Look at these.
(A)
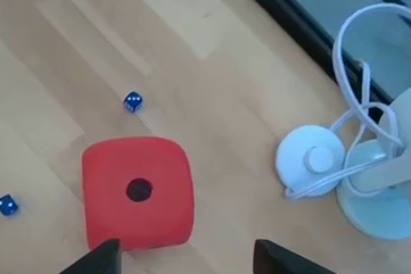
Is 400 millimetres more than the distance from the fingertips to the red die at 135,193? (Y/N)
Y.
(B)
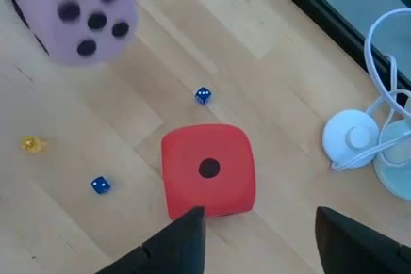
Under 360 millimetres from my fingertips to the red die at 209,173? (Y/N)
Y.
